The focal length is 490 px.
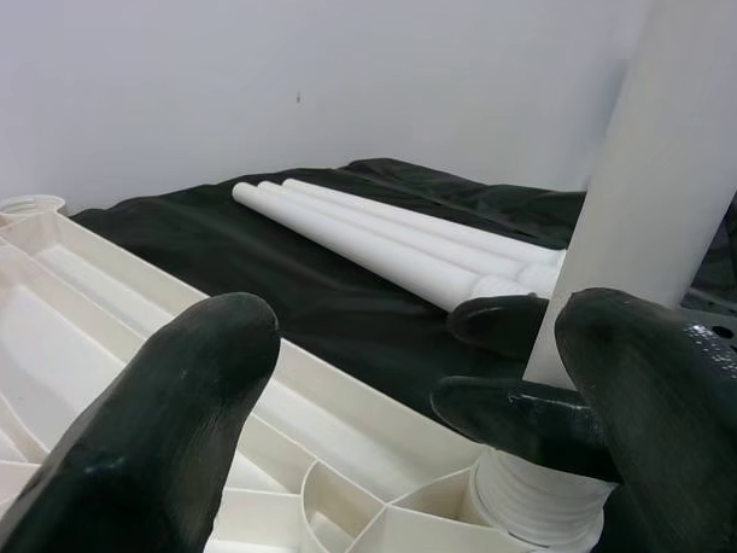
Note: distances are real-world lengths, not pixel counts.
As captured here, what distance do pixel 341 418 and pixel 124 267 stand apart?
21.0 centimetres

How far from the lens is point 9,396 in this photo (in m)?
0.27

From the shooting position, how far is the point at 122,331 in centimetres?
29.3

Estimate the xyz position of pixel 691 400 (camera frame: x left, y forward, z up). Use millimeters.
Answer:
(-43, 64, -16)

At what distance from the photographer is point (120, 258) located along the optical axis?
370 mm

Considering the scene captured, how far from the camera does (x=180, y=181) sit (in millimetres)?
612

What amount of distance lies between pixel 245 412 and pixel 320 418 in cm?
19.1

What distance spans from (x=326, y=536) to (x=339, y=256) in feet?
0.92

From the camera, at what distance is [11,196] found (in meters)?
0.49

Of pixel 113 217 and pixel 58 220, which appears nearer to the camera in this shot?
pixel 58 220

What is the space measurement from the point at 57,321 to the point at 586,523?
12.40 inches

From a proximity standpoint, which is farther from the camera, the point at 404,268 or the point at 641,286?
the point at 404,268

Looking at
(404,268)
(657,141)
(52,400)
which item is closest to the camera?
(657,141)

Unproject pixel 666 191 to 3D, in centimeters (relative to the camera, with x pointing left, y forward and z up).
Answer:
(-7.5, 12.2, 2.1)

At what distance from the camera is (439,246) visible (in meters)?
0.41

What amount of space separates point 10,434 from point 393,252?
269 millimetres

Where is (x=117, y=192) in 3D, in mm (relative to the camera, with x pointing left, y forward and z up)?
(283, 559, 95)

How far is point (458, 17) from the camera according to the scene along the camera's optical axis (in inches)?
33.67

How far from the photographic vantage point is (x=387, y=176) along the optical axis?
74.3 centimetres

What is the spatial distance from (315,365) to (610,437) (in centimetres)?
19.9

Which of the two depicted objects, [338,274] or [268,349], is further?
[338,274]

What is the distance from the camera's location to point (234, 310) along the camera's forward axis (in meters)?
0.09

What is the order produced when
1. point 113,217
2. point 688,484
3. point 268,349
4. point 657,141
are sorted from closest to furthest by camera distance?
point 688,484 → point 268,349 → point 657,141 → point 113,217
